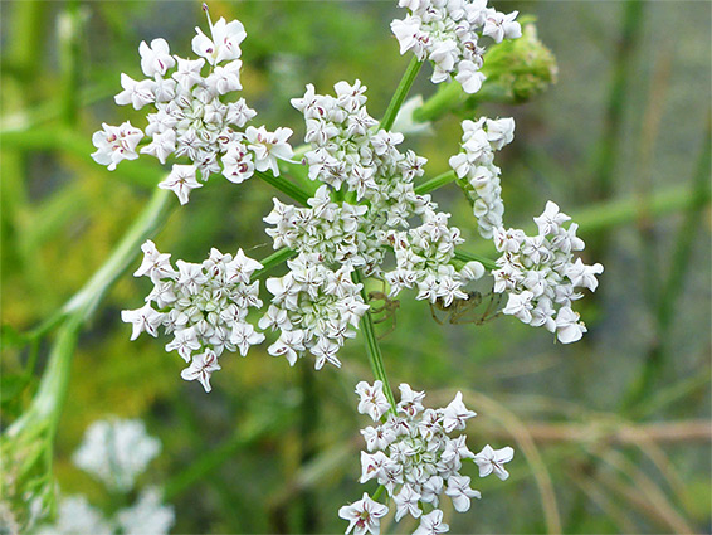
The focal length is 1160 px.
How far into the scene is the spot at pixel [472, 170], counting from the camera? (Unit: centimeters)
14.6 centimetres
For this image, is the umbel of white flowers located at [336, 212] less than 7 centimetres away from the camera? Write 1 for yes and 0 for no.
0
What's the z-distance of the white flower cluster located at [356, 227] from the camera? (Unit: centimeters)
14.3 centimetres
